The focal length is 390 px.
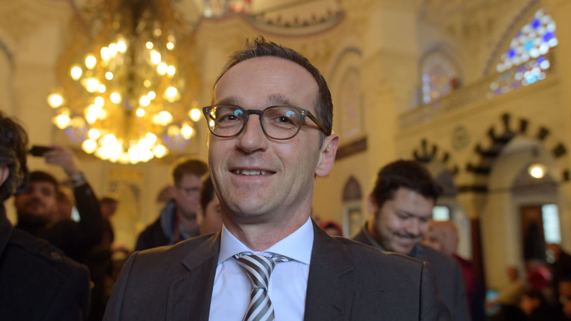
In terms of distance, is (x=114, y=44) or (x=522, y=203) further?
(x=522, y=203)

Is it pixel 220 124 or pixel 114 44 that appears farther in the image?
pixel 114 44

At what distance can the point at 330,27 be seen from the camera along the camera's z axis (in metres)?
12.9

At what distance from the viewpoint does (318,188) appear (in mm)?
13445

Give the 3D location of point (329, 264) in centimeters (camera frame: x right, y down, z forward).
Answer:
(12, 28, 105)

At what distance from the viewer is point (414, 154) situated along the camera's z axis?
29.9 feet

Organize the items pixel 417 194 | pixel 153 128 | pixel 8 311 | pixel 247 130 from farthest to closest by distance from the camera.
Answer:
1. pixel 153 128
2. pixel 417 194
3. pixel 8 311
4. pixel 247 130

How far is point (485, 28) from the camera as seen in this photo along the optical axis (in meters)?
11.5

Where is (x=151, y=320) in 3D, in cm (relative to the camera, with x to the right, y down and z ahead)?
(-34, 40, 99)

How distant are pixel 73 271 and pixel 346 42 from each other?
11.7m

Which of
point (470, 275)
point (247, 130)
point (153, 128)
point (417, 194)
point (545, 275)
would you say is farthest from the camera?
point (153, 128)

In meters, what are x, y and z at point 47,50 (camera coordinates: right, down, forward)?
(-5.65, -2.61, 9.35)

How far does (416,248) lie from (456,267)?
0.21 m

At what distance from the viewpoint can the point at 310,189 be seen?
1.10 meters

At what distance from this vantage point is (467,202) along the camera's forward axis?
28.0ft

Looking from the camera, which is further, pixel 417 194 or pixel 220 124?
pixel 417 194

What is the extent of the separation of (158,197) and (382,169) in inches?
507

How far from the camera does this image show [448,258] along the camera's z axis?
6.60ft

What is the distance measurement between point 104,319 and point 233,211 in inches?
17.7

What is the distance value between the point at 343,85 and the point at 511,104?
19.5 ft

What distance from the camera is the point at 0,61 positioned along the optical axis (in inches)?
353

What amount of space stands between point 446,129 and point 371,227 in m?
7.13

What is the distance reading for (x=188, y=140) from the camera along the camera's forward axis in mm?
13328
